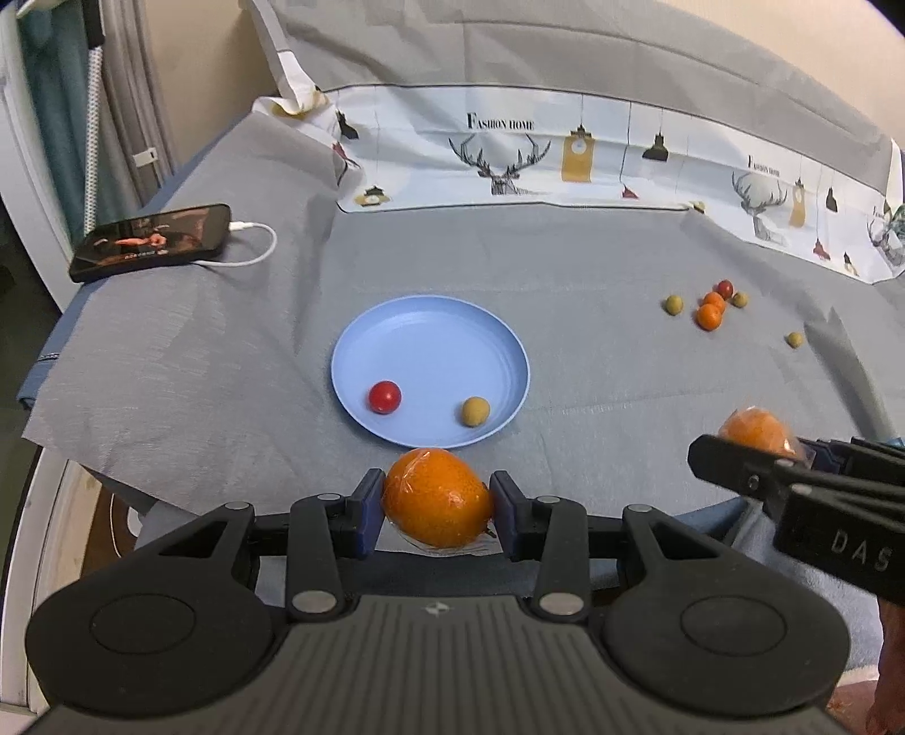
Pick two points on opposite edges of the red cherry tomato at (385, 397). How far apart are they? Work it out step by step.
Actual size ~ 3.5 cm
Edges: (368, 406), (400, 390)
Size in the image = sqrt((400 - 368)**2 + (406 - 390)**2) = 36 px
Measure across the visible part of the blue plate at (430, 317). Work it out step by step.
Actual size ~ 20.3 cm
Edges: (330, 370), (530, 373)
Size in the image = sqrt((530 - 330)**2 + (373 - 370)**2) = 200 px
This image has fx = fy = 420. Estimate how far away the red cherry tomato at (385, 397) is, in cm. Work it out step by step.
Depth = focal length * actual size / size in the image = 420 * 3.5 / 36 = 40.8 cm
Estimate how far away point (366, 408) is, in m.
0.40
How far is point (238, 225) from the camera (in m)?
0.34
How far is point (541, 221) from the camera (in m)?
0.65
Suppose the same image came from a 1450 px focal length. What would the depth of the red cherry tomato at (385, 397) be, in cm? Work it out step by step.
Depth = focal length * actual size / size in the image = 1450 * 3.5 / 36 = 141.0 cm
